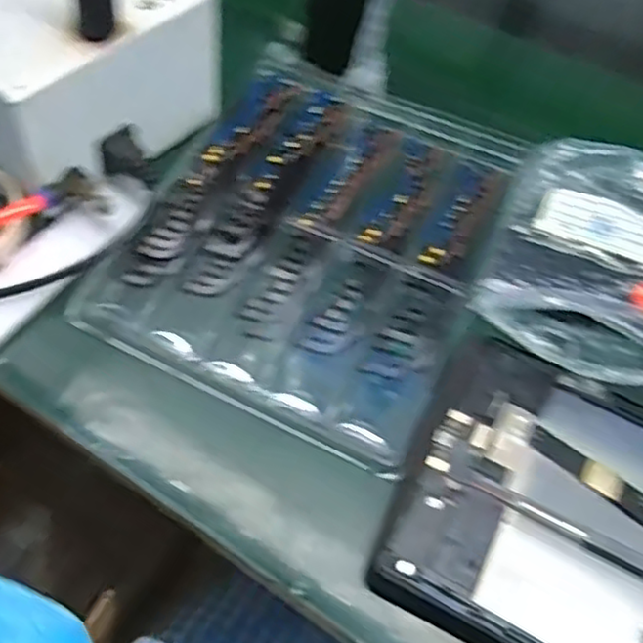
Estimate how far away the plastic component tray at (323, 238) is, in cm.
45.3
